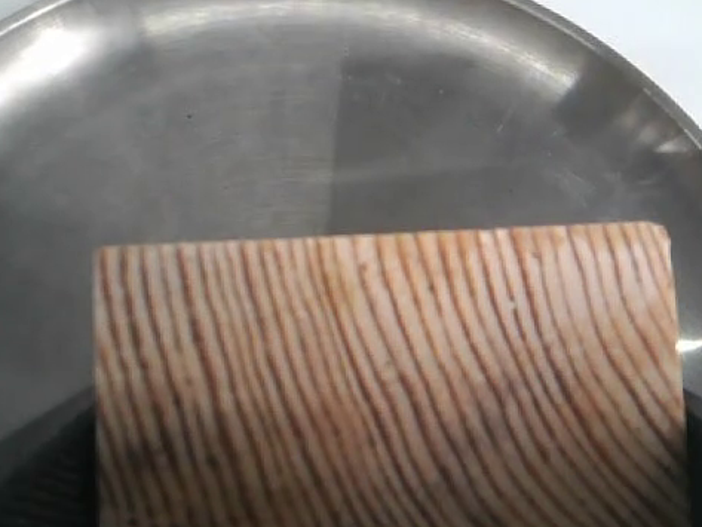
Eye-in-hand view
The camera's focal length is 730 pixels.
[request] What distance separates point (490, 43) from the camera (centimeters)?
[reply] 21.5
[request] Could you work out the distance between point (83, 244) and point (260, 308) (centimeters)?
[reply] 12.2
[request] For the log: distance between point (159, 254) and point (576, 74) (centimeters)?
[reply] 15.9
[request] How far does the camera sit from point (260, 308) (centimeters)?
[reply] 9.2
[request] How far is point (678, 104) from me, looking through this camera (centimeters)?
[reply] 21.7
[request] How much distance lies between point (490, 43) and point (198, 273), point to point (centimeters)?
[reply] 15.2
